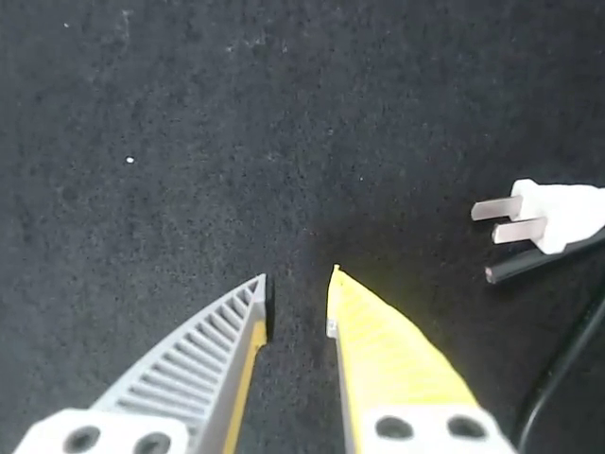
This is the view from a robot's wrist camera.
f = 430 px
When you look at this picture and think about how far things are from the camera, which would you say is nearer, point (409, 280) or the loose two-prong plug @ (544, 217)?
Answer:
the loose two-prong plug @ (544, 217)
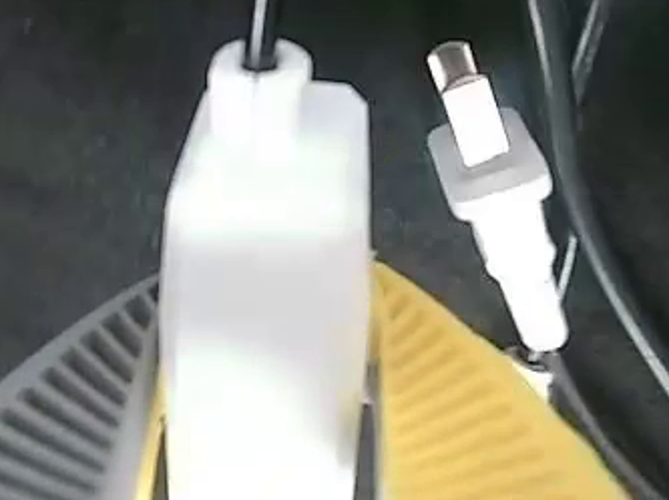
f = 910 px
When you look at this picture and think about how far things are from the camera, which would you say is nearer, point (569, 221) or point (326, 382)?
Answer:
point (326, 382)
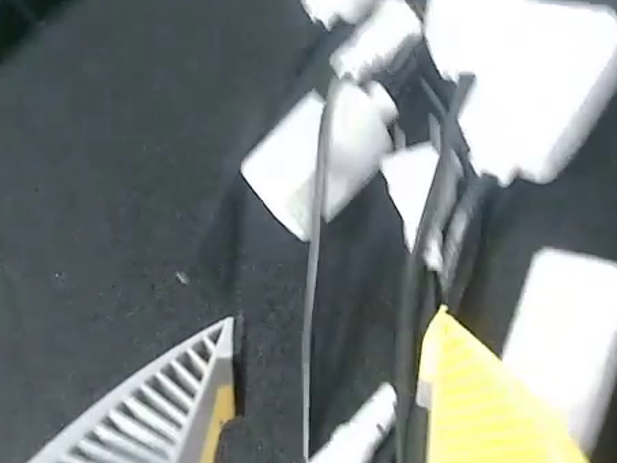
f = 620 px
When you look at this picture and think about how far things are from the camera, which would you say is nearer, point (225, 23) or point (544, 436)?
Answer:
point (544, 436)
